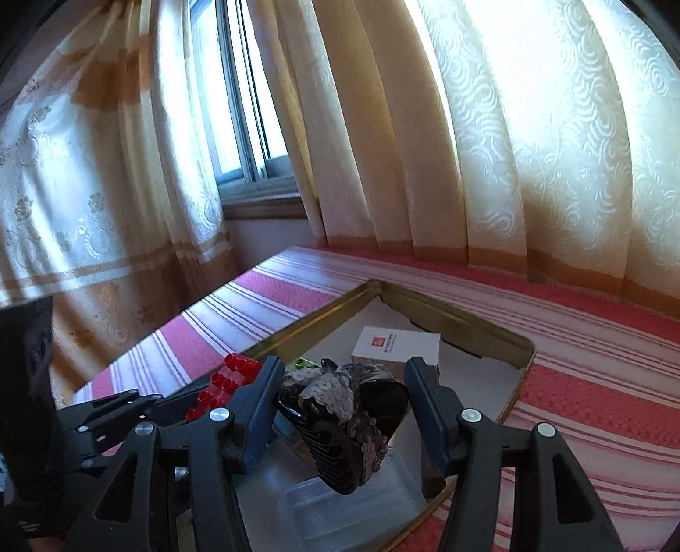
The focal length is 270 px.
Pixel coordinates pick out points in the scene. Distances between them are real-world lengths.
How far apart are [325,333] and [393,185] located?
24.7 cm

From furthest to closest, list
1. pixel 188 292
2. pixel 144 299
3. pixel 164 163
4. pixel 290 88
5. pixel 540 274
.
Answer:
pixel 188 292, pixel 144 299, pixel 164 163, pixel 290 88, pixel 540 274

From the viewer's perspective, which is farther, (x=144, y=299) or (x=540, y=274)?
(x=144, y=299)

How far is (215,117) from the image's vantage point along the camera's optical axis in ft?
2.517

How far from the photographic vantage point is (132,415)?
116 millimetres

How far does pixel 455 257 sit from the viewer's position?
390mm

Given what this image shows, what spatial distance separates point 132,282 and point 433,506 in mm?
1135

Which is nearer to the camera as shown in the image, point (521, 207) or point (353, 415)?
point (353, 415)

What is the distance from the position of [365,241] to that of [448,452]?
1.459ft

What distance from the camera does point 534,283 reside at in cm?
31.4

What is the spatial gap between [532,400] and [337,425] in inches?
7.74

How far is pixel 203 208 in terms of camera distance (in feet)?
2.509

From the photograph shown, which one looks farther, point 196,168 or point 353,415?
point 196,168

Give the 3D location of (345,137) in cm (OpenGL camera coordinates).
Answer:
(0.8, 21.7, -38.2)

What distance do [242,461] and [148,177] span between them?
3.711 feet

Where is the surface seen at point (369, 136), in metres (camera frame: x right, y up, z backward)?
(0.043, 0.210, -0.362)

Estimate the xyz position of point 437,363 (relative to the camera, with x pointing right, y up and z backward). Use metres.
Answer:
(0.080, -0.071, -0.202)

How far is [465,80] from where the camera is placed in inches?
8.94

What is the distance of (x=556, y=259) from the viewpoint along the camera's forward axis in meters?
0.289

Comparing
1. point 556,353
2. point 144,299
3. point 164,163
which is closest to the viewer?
point 556,353

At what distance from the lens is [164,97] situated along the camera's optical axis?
1.817ft

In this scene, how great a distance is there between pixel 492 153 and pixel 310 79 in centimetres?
30.0

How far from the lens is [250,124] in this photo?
2.356 feet
